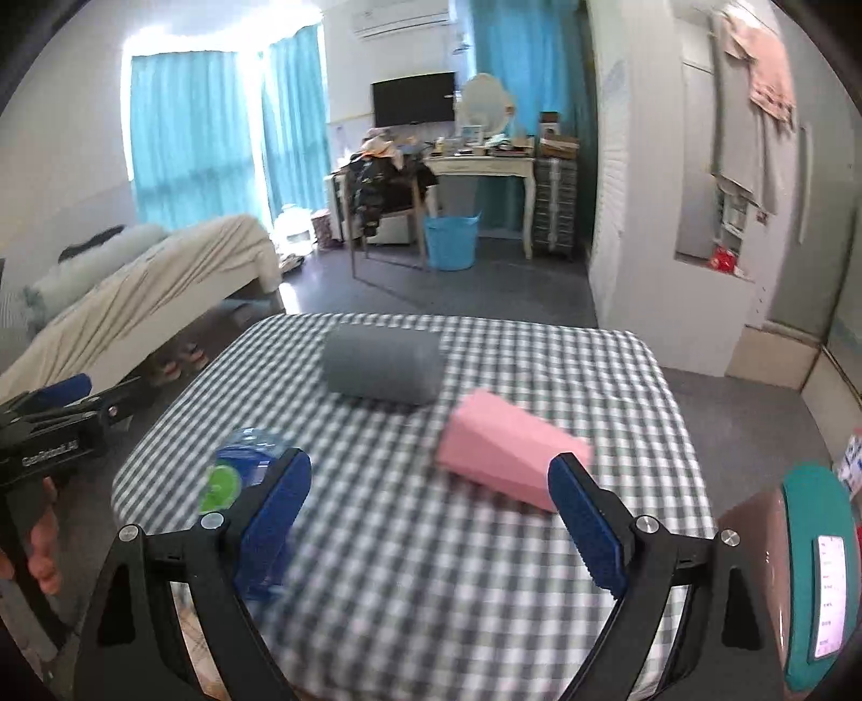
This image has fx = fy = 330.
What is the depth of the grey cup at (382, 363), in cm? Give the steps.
Actual size ~ 6.9 cm
Edge pixels: (379, 402), (386, 327)
Size in pixels = sqrt((386 - 379)**2 + (402 - 327)**2) = 75 px
Distance from the camera = focal length * actual size / size in pixels = 330 * 6.9 / 75 = 30.4 cm
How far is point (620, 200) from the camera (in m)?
0.948
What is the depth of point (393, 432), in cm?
29.1
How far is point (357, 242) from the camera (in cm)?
267.9
